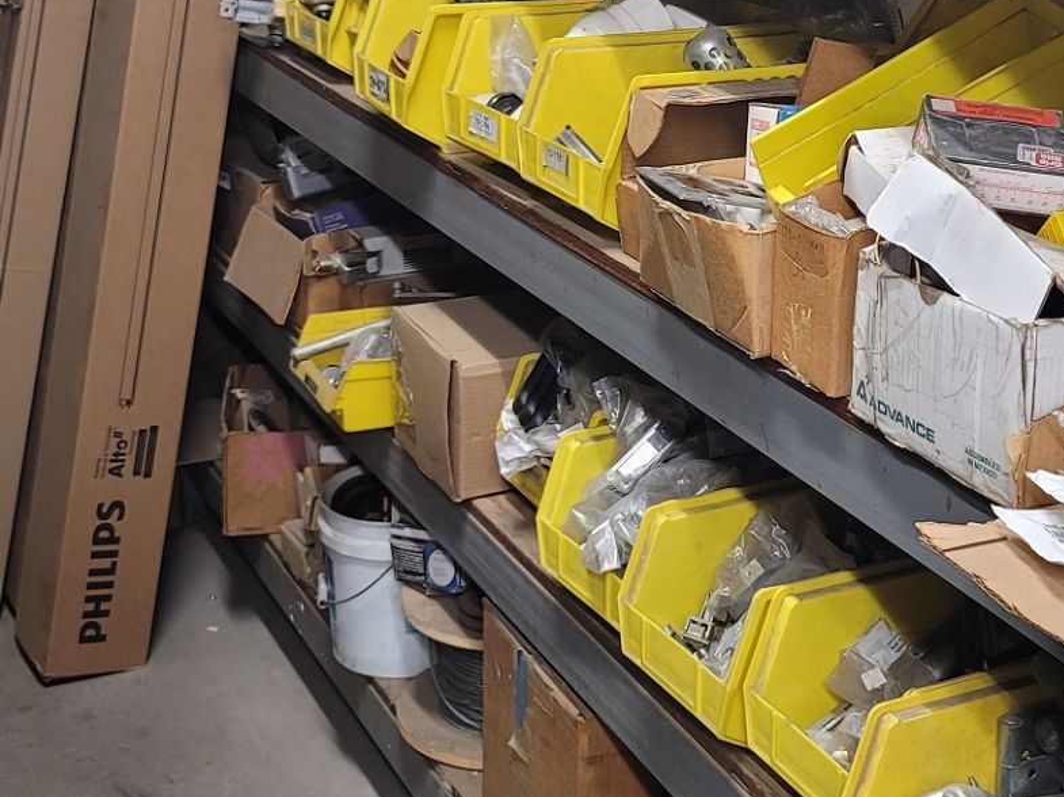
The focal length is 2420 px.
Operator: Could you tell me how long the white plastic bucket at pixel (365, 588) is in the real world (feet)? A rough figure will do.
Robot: 1 foot.
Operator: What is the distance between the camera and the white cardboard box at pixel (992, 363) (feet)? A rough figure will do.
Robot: 6 feet.
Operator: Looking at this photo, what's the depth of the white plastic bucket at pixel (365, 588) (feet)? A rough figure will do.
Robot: 12 feet.
